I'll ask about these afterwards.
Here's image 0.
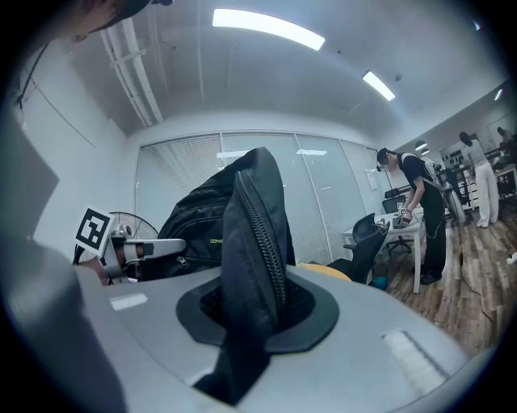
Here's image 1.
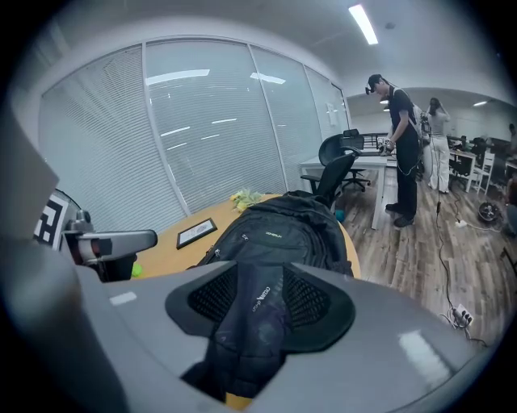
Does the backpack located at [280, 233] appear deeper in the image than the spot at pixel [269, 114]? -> no
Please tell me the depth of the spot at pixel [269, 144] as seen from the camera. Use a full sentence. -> Looking through the camera, the spot at pixel [269, 144] is about 1.23 meters away.
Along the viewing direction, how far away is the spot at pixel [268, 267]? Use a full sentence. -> The camera depth at the spot at pixel [268, 267] is 0.25 meters.
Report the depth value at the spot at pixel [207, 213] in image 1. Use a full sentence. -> The z-distance from the camera to the spot at pixel [207, 213] in image 1 is 0.77 meters.
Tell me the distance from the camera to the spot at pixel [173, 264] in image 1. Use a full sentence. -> Looking through the camera, the spot at pixel [173, 264] in image 1 is about 0.38 meters away.
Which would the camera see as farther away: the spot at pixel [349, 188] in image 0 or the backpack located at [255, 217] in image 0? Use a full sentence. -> Checking the spot at pixel [349, 188] in image 0 against the backpack located at [255, 217] in image 0, the farther from the camera turns out to be the spot at pixel [349, 188] in image 0.
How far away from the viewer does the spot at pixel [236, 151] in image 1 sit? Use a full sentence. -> The spot at pixel [236, 151] in image 1 has a depth from the camera of 1.05 meters.
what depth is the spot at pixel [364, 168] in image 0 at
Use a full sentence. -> The image puts the spot at pixel [364, 168] in image 0 at a depth of 2.10 meters.
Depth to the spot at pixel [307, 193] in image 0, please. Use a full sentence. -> The camera depth at the spot at pixel [307, 193] in image 0 is 1.54 meters.
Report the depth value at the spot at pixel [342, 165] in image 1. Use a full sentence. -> The distance from the camera to the spot at pixel [342, 165] in image 1 is 0.62 meters.
